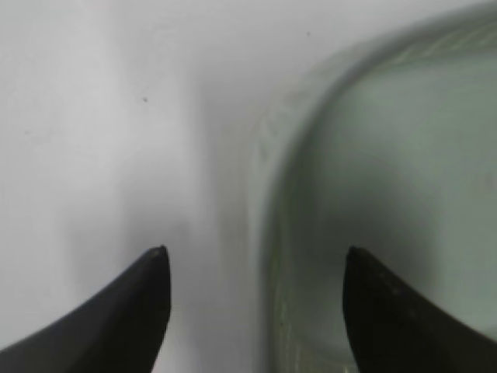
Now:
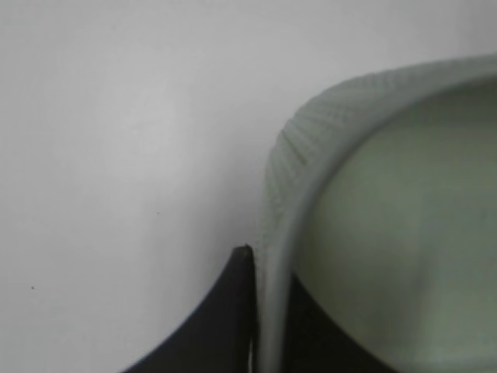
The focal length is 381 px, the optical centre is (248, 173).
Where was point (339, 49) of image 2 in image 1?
out of view
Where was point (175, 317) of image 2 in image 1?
out of view
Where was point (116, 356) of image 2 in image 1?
out of view
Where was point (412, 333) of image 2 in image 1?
out of view
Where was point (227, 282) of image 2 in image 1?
on the gripper
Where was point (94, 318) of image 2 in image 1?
out of view
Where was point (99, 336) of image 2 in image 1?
out of view
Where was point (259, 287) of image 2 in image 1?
on the gripper
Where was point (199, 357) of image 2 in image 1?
on the gripper
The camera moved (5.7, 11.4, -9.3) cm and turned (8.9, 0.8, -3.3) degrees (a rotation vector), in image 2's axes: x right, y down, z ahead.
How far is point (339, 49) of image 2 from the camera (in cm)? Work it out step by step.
In image 1: out of view, so can't triangulate
Depth by eye ≈ 29.2 cm
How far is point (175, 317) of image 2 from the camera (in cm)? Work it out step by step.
In image 1: out of view, so can't triangulate
Depth by eye ≈ 29.6 cm
